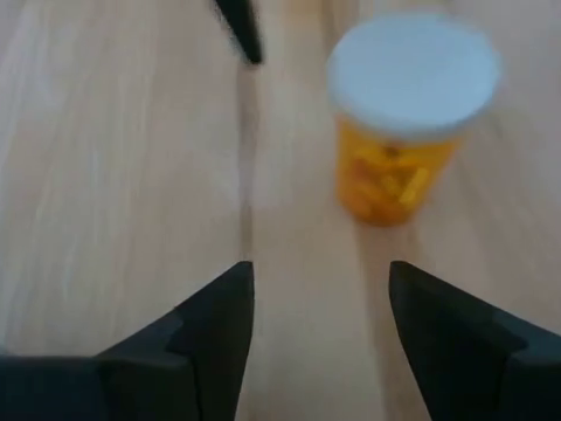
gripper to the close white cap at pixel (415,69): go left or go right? Right!
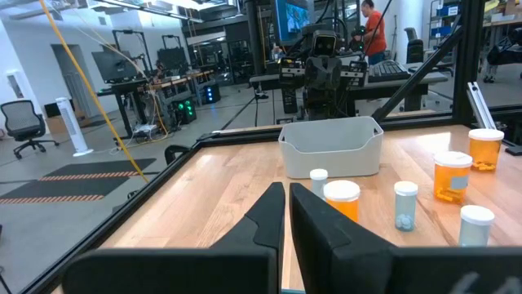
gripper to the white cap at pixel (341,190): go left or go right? Right!
